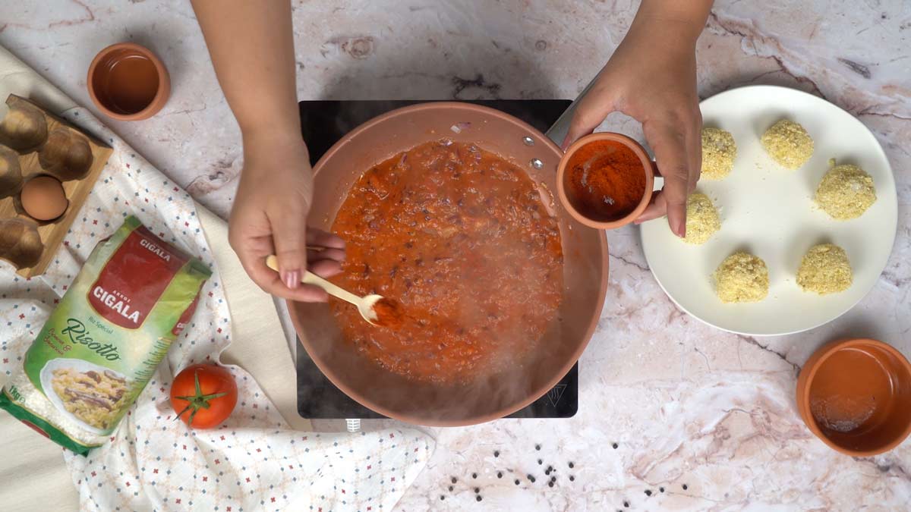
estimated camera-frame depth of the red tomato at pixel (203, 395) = 35.2 inches
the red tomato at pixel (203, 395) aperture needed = 2.5 inches
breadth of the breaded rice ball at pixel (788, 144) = 1.9 inches
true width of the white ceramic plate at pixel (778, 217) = 9.8 inches
